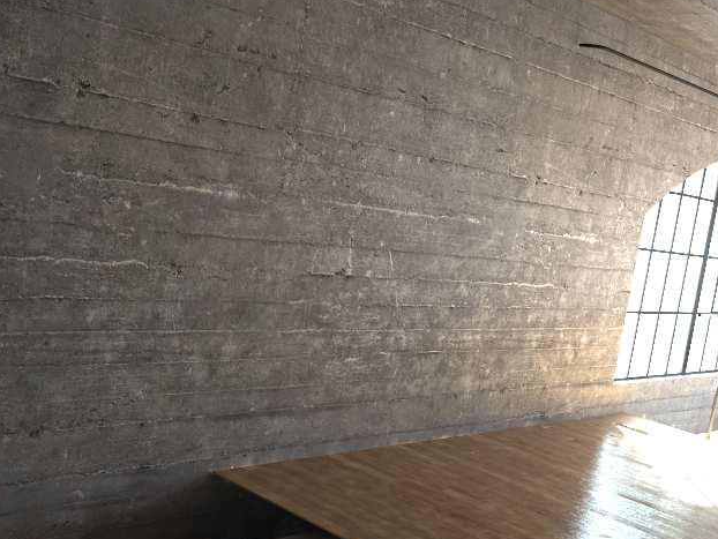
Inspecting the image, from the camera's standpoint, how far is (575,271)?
247 inches

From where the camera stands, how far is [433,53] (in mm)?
4861

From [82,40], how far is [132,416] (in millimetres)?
1438

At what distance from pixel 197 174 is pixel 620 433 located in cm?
366

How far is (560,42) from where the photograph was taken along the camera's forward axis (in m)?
5.66

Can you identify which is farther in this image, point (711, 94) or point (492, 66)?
point (711, 94)

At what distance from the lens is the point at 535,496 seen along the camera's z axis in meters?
4.78

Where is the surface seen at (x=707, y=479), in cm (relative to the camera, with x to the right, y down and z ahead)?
(192, 115, 568)

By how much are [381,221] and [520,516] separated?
4.81ft

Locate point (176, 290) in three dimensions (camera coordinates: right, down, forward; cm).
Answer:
(-72, 8, 399)

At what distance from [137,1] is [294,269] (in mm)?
1383

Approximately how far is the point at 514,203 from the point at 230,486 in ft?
7.42

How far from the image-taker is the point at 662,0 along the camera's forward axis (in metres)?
5.36

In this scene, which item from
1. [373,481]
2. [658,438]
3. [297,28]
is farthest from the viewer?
[658,438]

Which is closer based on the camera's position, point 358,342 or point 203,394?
point 203,394

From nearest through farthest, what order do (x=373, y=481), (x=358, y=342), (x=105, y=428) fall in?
(x=105, y=428) → (x=373, y=481) → (x=358, y=342)

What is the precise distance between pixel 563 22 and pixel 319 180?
204 centimetres

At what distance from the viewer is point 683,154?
709cm

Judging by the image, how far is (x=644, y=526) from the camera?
463cm

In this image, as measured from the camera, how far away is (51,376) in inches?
144

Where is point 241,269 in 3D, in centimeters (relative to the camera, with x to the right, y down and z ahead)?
(-49, 0, 423)

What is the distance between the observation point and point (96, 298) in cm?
373

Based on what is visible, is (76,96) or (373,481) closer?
(76,96)
